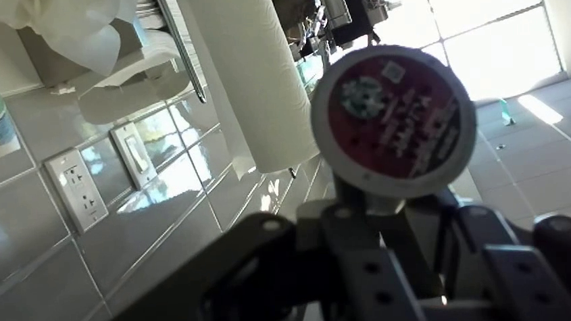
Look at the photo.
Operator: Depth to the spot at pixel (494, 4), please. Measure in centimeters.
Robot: 421.3
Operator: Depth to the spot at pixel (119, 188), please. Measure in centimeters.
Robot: 77.6
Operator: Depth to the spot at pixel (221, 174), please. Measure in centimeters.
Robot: 113.9
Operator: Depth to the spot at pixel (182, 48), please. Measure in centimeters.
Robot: 62.7
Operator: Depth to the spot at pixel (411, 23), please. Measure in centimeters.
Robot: 447.1
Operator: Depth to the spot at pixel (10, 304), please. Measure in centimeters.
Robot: 55.5
